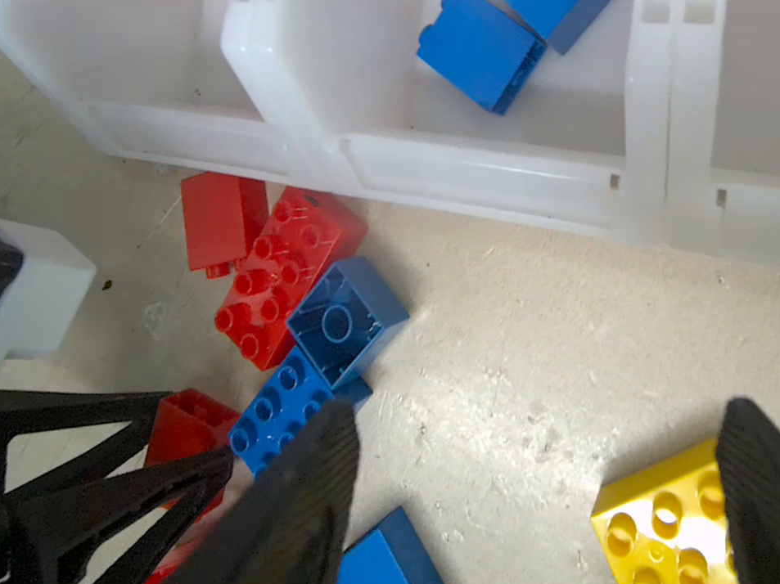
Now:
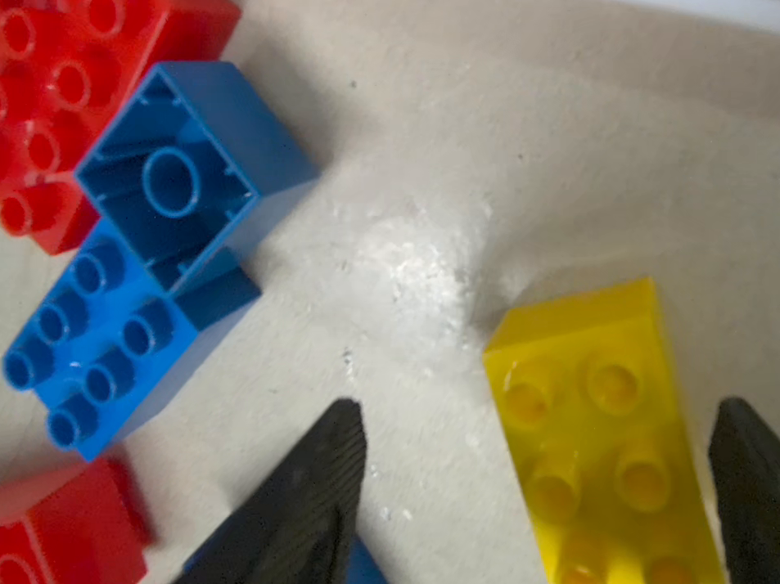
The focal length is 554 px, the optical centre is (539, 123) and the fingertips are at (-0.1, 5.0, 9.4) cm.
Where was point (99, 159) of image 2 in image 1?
[299, 313]
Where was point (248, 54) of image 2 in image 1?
[370, 251]
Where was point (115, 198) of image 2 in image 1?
[306, 334]
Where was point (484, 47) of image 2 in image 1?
[496, 242]
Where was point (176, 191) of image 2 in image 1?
[339, 328]
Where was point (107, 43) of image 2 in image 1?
[309, 252]
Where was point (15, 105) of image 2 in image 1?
[256, 285]
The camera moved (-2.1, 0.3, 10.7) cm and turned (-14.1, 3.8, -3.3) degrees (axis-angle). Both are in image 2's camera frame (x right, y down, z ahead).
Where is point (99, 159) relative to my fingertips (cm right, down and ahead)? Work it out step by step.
Same point in image 1: (299, 313)
Lens distortion: small
Corrected for the turn = (299, 313) rotated by (14.1, -3.8, 3.3) degrees = (260, 159)
Disparity in x = 260 - 99 = 161 px
Pixels from centre = 260 - 539 = -279 px
Depth = (focal length * move right - pixels from centre * move ahead) / disparity = (554 * (-2.1) - (-279) * 10.7) / 161 = (-1163.4 - (-2985.3)) / 161 = 1821.9 / 161 = 11.3 cm
Right of the camera = (x - centre x) * depth / focal length = (99 - 539) * 11.3 / 554 = -9.0 cm
Down from the camera = (y - centre y) * depth / focal length = (159 - 123) * 11.3 / 554 = 0.7 cm
Offset = (right, down, depth) - fingertips = (-9.0, 0.7, 11.3) - (-0.1, 5.0, 9.4) = (-8.9, -4.3, 1.9) cm
Would the fingertips close on that exact spot? no
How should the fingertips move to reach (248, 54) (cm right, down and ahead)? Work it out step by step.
Same point in image 1: (370, 251)
Lens distortion: small
Corrected for the turn = (370, 251) rotated by (14.1, -3.8, 3.3) degrees = (330, 103)
Disparity in x = 330 - 248 = 82 px
Pixels from centre = 330 - 539 = -209 px
Depth = (focal length * move right - pixels from centre * move ahead) / disparity = (554 * (-2.1) - (-209) * 10.7) / 82 = (-1163.4 - (-2236.3)) / 82 = 1072.9 / 82 = 13.1 cm
Right of the camera = (x - centre x) * depth / focal length = (248 - 539) * 13.1 / 554 = -6.9 cm
Down from the camera = (y - centre y) * depth / focal length = (54 - 123) * 13.1 / 554 = -1.6 cm
Offset = (right, down, depth) - fingertips = (-6.9, -1.6, 13.1) - (-0.1, 5.0, 9.4) = (-6.8, -6.6, 3.7) cm
Would the fingertips close on that exact spot? no
